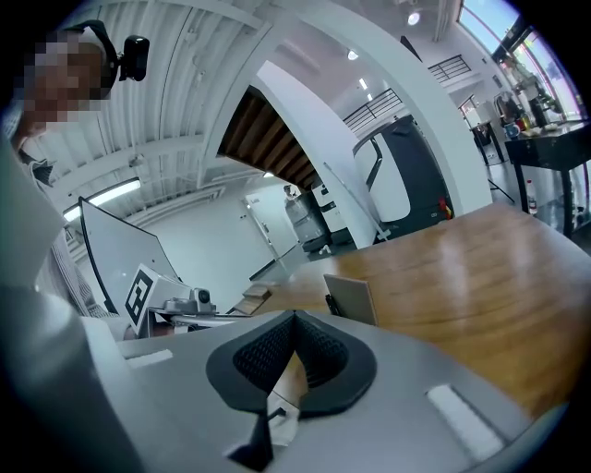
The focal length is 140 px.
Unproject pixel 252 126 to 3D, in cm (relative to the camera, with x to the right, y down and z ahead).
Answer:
(-65.2, -171.0, 173.3)

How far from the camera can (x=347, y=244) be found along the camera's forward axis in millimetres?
1962

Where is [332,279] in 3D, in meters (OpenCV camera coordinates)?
(0.053, 0.058, 0.191)

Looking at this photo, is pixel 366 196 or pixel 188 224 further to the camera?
pixel 188 224

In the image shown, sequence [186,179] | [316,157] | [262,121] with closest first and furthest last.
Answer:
[316,157] < [262,121] < [186,179]

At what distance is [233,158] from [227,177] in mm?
599

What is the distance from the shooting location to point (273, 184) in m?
4.414

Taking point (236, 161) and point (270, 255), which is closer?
point (236, 161)

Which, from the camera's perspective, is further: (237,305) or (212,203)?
(212,203)

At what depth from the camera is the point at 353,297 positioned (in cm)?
16.2

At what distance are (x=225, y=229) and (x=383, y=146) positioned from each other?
3.348 meters

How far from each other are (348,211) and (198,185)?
274.4 cm

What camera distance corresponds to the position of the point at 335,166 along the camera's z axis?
3.985ft

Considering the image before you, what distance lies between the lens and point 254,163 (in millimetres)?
2466

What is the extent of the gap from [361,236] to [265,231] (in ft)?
9.698

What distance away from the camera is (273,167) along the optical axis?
273.3 cm

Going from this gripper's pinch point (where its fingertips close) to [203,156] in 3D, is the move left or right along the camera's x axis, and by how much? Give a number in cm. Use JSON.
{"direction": "left", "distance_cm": 143.9}

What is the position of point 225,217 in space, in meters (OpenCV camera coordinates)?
(-1.734, -0.523, 3.239)

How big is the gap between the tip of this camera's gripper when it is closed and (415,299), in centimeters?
29.1

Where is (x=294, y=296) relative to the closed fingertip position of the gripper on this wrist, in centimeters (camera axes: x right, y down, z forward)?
(0.1, 18.5, 44.5)

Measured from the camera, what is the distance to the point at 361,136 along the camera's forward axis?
15.656ft

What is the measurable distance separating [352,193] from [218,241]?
2984 mm

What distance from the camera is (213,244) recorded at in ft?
9.549

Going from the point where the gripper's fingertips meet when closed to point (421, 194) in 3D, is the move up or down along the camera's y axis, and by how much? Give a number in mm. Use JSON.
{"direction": "up", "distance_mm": 414}

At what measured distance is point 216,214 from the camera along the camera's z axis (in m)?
3.108

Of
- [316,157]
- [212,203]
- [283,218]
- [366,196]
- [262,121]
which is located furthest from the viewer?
[283,218]

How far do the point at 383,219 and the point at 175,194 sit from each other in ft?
12.470
